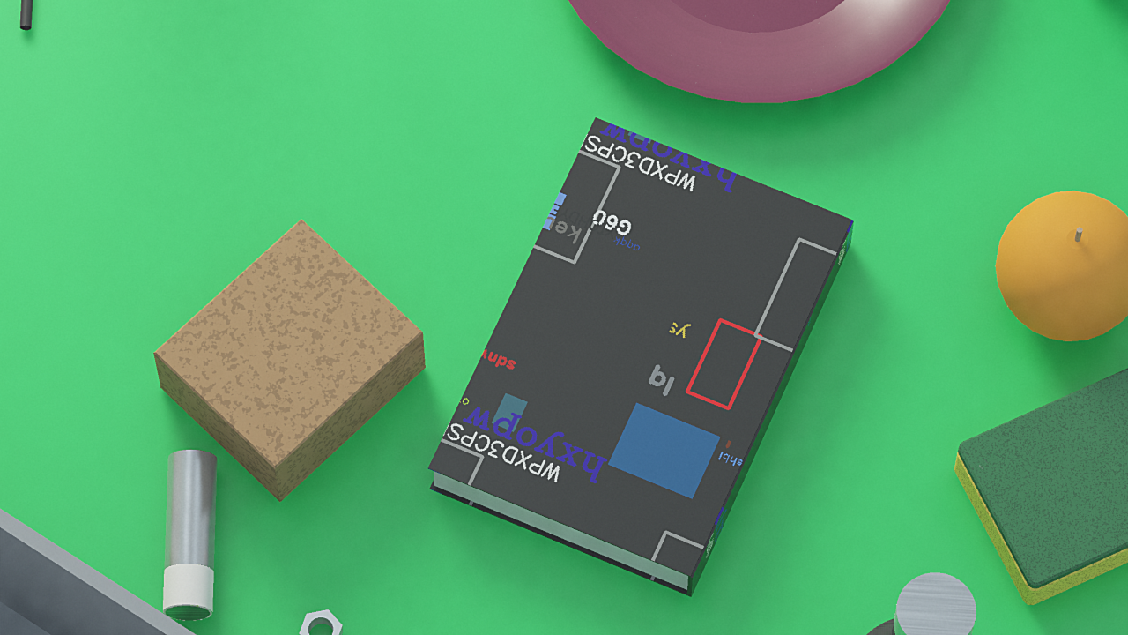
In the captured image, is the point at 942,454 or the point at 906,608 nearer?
the point at 906,608

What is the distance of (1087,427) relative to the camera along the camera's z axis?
2147 mm

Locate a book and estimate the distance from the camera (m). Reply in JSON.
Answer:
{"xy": [641, 356], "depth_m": 2.161}

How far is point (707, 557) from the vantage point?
2148mm

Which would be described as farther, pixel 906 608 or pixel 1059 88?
pixel 1059 88

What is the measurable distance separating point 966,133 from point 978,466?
6.67 inches

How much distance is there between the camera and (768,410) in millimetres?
2153

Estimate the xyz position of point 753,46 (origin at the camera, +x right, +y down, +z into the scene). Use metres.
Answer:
(0.084, -0.120, 2.237)

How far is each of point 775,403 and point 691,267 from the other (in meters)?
0.069

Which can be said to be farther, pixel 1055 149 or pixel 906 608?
pixel 1055 149

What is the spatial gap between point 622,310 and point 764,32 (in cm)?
15.7

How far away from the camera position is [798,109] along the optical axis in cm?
223.3

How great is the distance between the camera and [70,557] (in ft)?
6.654

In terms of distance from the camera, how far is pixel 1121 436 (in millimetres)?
2145

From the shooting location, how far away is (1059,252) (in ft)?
7.036

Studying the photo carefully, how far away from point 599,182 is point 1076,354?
21.9 cm

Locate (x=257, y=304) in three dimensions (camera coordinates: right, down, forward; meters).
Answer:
(-0.130, -0.005, 2.153)

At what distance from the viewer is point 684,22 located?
224.2 centimetres
